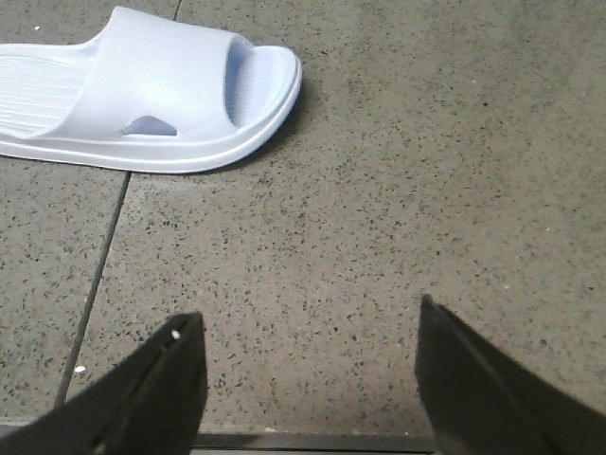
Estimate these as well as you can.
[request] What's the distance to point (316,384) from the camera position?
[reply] 0.222 m
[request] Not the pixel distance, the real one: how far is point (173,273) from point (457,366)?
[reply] 0.192 m
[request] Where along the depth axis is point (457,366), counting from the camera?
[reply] 0.089 m
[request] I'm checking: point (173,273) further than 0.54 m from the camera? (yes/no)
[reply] no
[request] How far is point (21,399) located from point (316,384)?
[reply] 0.137 m
